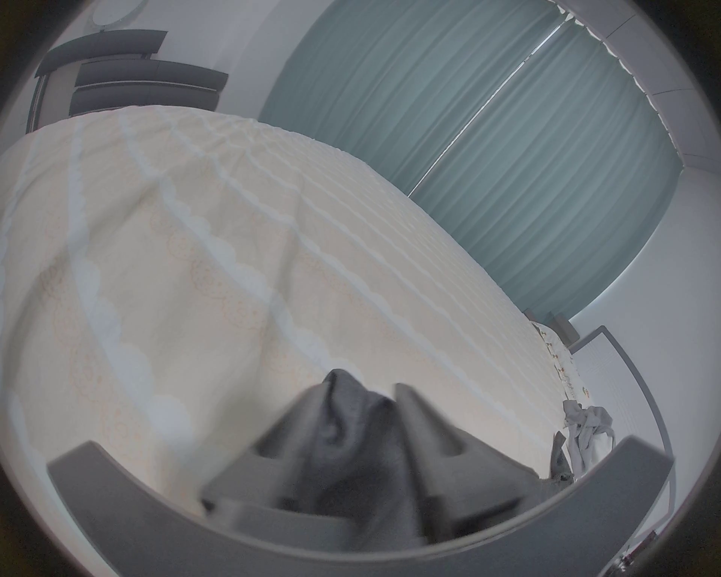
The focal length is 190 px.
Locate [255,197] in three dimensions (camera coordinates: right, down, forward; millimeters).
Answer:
(-103, -91, 170)

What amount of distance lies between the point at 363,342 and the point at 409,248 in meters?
0.241

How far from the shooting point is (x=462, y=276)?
455 millimetres

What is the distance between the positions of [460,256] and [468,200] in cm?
85.3

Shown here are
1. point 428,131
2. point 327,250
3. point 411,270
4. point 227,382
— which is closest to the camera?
point 227,382

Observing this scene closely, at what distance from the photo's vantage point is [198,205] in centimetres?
11.9

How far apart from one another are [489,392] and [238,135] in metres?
0.552

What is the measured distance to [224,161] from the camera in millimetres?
179

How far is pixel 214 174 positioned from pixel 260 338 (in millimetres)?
185

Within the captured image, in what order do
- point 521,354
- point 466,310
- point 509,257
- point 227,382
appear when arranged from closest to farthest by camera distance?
point 227,382
point 466,310
point 521,354
point 509,257

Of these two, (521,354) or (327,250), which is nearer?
(327,250)

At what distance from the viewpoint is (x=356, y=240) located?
231mm

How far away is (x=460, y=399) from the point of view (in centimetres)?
15.2

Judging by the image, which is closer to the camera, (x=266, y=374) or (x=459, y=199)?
(x=266, y=374)

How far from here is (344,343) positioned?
0.124m

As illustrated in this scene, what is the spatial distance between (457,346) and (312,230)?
206mm

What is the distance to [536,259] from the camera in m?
1.184

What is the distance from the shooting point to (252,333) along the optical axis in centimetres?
9.2

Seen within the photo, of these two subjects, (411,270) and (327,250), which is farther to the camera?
(411,270)

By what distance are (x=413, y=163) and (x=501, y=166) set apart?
0.636 metres

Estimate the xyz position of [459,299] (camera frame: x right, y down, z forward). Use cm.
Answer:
(17.4, 1.8, 32.0)

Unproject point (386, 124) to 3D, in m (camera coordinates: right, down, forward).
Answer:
(0.197, -1.211, 1.166)

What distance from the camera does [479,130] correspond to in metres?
0.978
